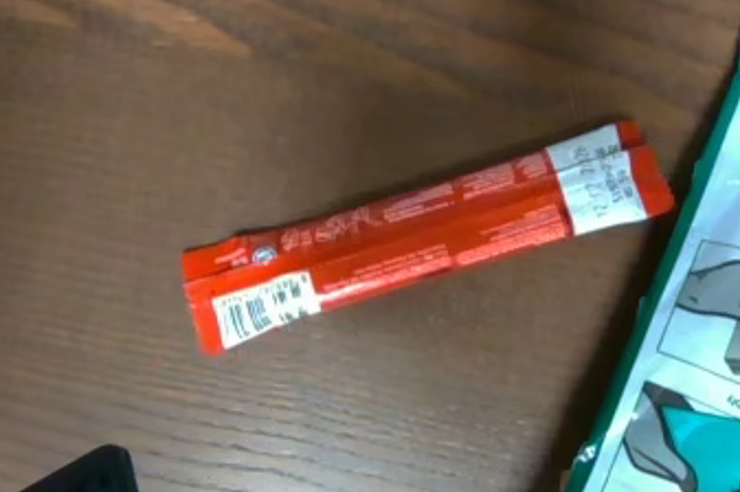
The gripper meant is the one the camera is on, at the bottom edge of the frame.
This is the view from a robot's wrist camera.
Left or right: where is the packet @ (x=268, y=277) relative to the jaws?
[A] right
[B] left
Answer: [B]
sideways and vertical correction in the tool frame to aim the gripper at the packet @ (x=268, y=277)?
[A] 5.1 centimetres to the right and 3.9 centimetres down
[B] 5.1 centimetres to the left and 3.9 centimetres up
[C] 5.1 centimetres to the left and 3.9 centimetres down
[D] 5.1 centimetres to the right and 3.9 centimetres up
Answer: [C]
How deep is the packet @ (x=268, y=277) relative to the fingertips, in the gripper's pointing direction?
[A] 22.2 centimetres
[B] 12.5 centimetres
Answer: [B]
